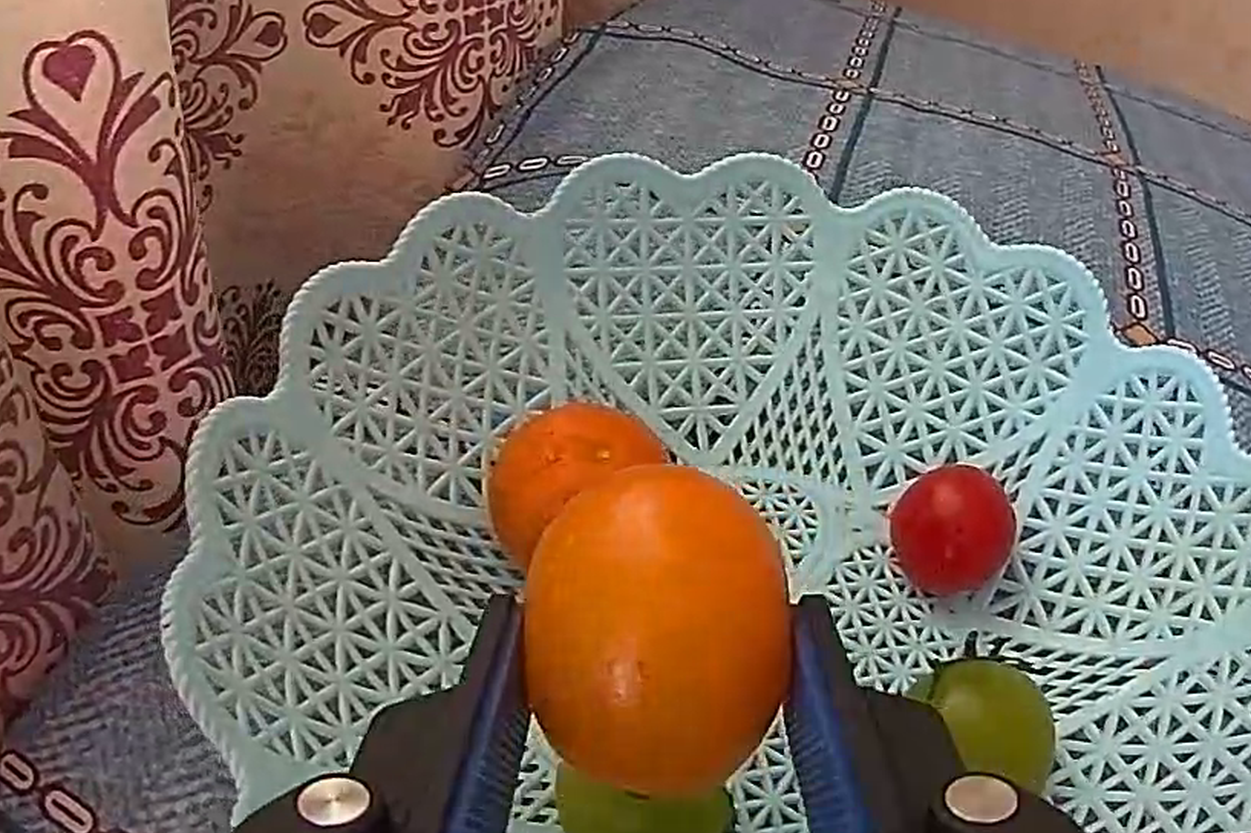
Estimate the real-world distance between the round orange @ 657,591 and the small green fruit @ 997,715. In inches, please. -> 3 in
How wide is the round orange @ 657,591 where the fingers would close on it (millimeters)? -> 32 mm
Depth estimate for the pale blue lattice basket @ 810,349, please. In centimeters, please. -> 24 cm
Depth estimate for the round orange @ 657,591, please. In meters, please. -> 0.11 m
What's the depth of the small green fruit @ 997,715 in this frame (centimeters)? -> 15 cm
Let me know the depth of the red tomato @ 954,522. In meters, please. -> 0.20 m
